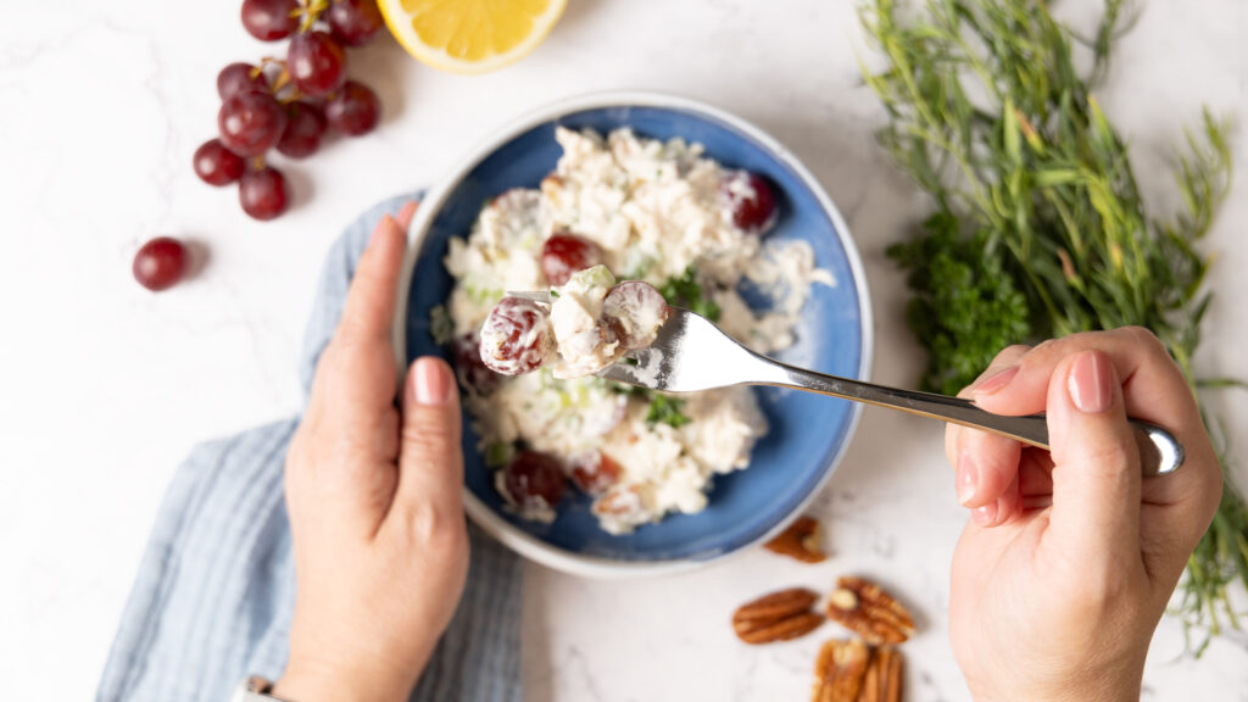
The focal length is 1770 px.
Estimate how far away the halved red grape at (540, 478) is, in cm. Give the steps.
Opposite edges: (503, 478), (568, 479)
Actual size ≈ 2.3 cm
Apparent size = √((568 - 503)² + (479 - 478)²) = 65 px
Distance from the camera = focal length × actual size / apparent size = 1770 × 2.3 / 65 = 62.6 cm
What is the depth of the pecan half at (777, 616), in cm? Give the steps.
Opposite edges: (731, 621), (818, 599)
Actual size ≈ 3.3 cm
Apparent size = √((818 - 731)² + (621 - 599)²) = 90 px
Distance from the camera = focal length × actual size / apparent size = 1770 × 3.3 / 90 = 64.9 cm
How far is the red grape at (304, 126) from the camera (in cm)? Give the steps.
Opposite edges: (308, 103), (296, 159)
Actual size ≈ 2.1 cm
Apparent size = √((308 - 296)² + (159 - 103)²) = 57 px
Distance from the camera = focal length × actual size / apparent size = 1770 × 2.1 / 57 = 65.2 cm
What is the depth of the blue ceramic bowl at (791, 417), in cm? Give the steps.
Opposite edges: (633, 92), (633, 577)
Actual size ≈ 17.1 cm
Apparent size = 577 - 92 = 485 px
Distance from the camera = focal length × actual size / apparent size = 1770 × 17.1 / 485 = 62.4 cm
